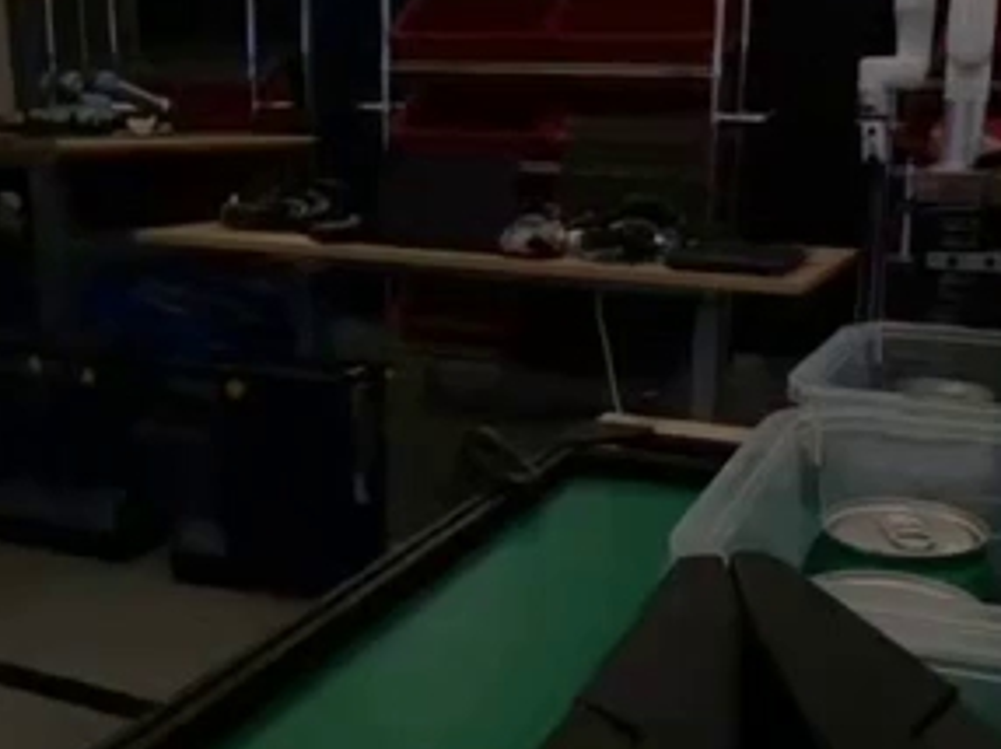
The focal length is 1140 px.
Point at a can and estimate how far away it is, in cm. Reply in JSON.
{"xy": [901, 537], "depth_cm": 37.1}
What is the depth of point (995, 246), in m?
0.597
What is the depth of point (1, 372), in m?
2.776
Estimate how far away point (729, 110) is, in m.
3.470
